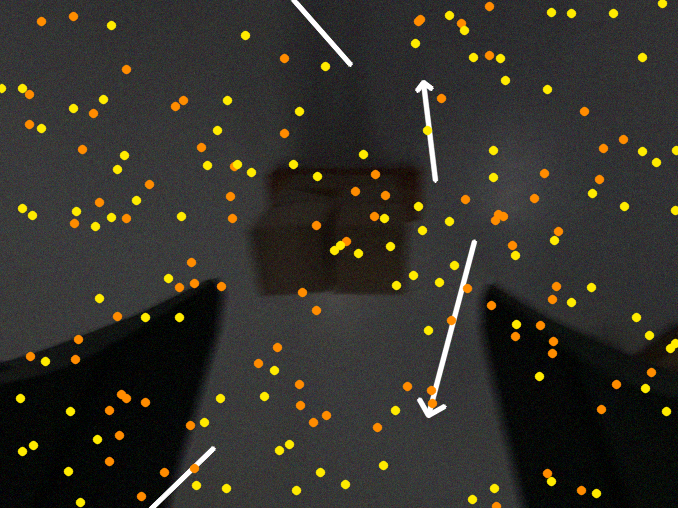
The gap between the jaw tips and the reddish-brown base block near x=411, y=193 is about 12.5 centimeters.
